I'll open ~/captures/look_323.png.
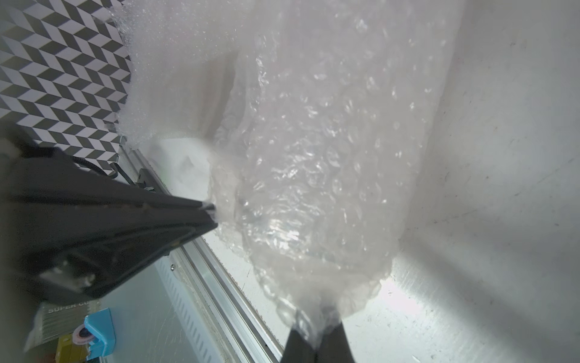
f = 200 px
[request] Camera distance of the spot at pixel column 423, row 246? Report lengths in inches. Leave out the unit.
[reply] 4.9
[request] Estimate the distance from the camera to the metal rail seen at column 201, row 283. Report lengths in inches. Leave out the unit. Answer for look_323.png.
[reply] 10.8
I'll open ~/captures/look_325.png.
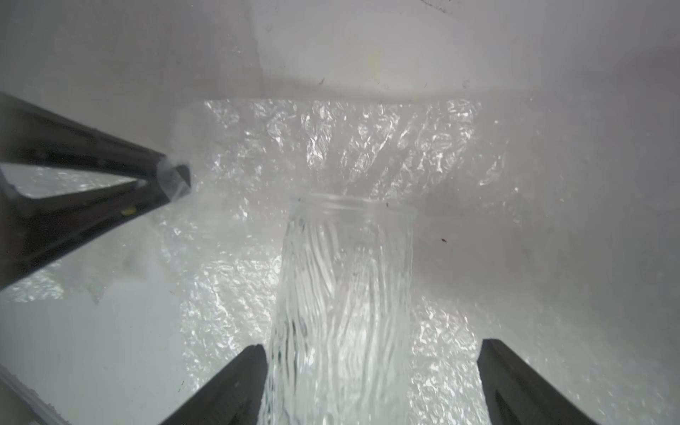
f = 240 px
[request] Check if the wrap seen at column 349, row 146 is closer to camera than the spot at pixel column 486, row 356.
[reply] no
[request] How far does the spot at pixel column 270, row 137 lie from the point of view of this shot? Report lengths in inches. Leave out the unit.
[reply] 6.4
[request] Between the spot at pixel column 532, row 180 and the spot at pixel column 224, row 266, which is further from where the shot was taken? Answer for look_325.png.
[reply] spot at pixel column 224, row 266
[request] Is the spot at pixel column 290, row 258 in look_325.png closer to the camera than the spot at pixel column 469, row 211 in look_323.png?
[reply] no
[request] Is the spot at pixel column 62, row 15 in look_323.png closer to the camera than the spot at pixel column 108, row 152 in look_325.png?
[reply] no
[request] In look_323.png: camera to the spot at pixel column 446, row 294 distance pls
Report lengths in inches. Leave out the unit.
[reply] 4.7
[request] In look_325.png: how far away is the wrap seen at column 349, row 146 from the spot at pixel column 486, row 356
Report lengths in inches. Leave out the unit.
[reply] 4.9
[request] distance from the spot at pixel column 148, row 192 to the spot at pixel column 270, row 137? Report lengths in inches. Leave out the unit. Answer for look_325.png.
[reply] 3.0
